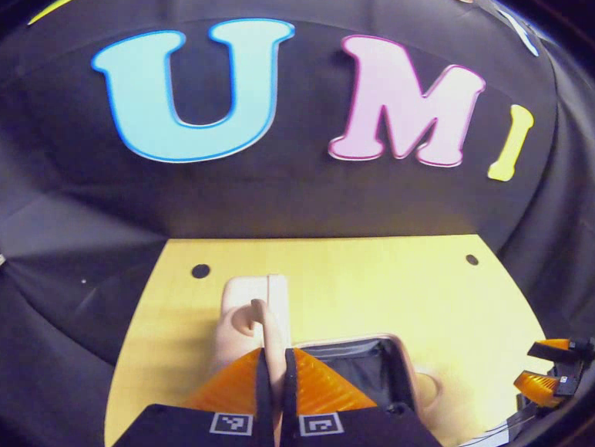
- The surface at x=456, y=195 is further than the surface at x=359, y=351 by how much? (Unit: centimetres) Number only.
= 17.7
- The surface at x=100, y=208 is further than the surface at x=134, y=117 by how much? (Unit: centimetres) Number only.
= 14.9
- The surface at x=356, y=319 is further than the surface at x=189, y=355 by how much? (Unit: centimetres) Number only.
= 10.9
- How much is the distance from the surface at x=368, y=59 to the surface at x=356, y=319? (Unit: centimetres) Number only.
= 61.7
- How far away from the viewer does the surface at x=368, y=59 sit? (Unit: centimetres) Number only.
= 32.4
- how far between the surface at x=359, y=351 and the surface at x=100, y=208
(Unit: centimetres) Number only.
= 71.5
